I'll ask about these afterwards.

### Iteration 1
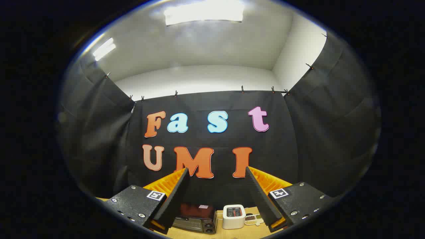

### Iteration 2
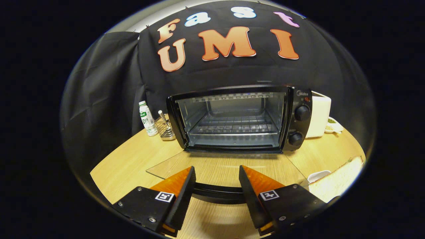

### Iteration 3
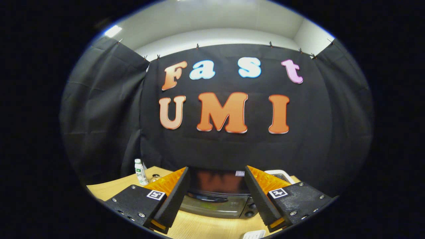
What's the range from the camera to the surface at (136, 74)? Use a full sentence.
The surface at (136, 74) has a depth from the camera of 31.2 inches.
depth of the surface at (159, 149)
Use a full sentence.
The distance between the lens and the surface at (159, 149) is 31.7 inches.
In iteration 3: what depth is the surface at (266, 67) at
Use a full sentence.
From the look of it, the surface at (266, 67) is 25.9 inches from the camera.
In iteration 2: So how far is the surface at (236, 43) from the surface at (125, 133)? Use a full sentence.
The vector from the surface at (236, 43) to the surface at (125, 133) has a length of 44.5 inches.
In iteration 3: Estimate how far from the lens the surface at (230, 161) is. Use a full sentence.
The camera depth at the surface at (230, 161) is 25.9 inches.
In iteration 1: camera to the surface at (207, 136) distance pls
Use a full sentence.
The camera depth at the surface at (207, 136) is 34.8 inches.
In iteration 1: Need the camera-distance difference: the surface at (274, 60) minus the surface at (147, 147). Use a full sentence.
The extra depth of the surface at (274, 60) over the surface at (147, 147) is 34.7 inches.
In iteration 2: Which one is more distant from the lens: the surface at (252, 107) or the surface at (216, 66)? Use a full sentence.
Of the surface at (252, 107) and the surface at (216, 66), the one with the larger depth is the surface at (216, 66).
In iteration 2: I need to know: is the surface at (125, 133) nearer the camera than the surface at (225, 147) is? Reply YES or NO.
NO.
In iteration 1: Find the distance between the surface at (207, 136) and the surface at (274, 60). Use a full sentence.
The actual distance between the surface at (207, 136) and the surface at (274, 60) is close to 94.4 inches.
